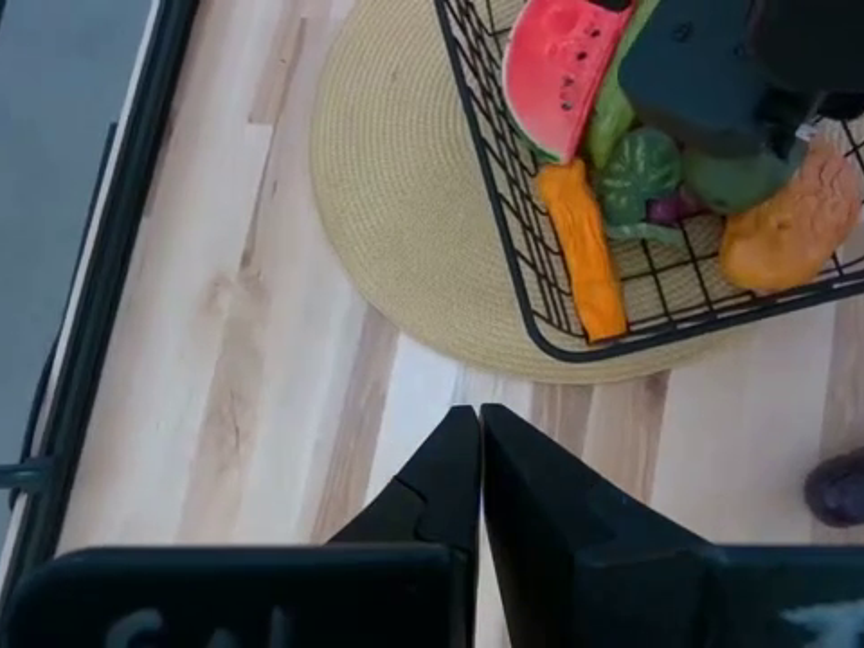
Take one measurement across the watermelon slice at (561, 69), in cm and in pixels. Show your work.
Real size ≈ 6.3 cm
Opposite edges: (506, 47), (598, 84)
Size in pixels = √((598 − 506)² + (84 − 47)²) = 99 px
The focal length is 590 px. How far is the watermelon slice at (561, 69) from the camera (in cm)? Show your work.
Distance from the camera = focal length × real size / size in pixels = 590 × 6.3 / 99 = 37.5 cm
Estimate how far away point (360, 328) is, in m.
0.407
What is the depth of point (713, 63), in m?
0.193
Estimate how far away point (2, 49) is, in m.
1.666
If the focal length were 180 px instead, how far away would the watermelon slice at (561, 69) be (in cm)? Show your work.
Distance from the camera = focal length × real size / size in pixels = 180 × 6.3 / 99 = 11.5 cm
